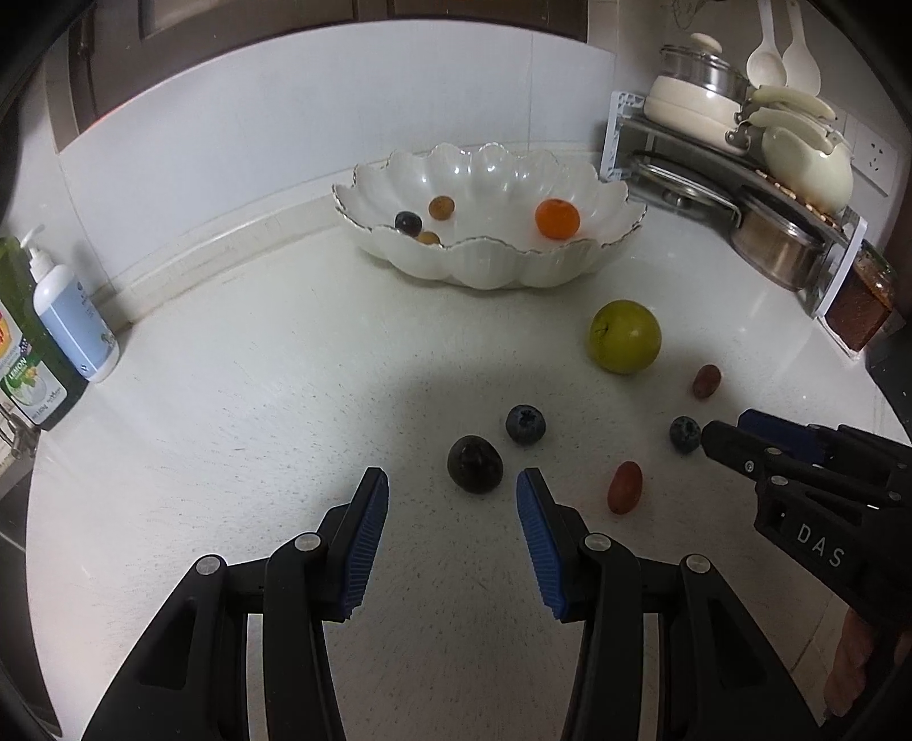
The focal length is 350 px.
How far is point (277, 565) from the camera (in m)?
0.07
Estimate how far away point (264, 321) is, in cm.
26.5
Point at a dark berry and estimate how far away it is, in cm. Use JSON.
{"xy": [685, 431], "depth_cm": 17.5}
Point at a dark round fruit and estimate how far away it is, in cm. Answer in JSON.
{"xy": [473, 461], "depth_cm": 16.1}
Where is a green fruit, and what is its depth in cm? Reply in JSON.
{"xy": [625, 336], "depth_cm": 19.2}
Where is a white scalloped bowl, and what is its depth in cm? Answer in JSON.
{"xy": [495, 245], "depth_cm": 19.3}
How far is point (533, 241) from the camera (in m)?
0.32
